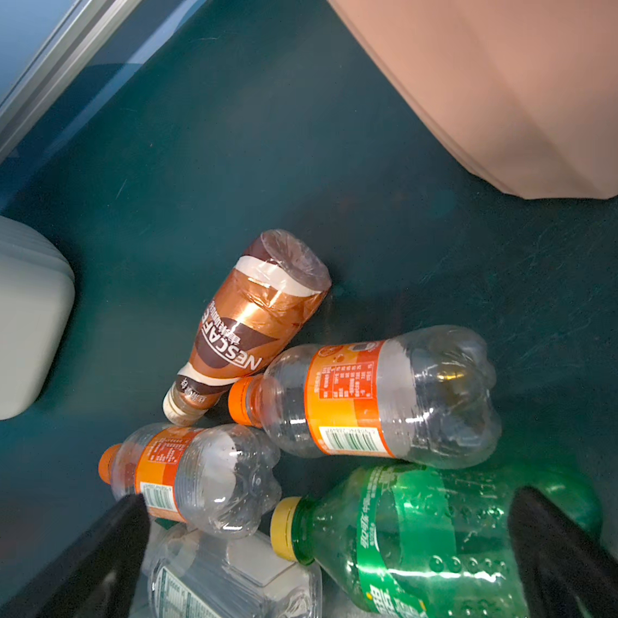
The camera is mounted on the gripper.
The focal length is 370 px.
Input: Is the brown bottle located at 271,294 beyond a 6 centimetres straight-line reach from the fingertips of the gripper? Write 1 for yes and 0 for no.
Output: 1
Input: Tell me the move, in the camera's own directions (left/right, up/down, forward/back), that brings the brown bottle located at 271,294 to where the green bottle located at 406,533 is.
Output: Right: 6.5 centimetres, down: 9.9 centimetres and back: 5.5 centimetres
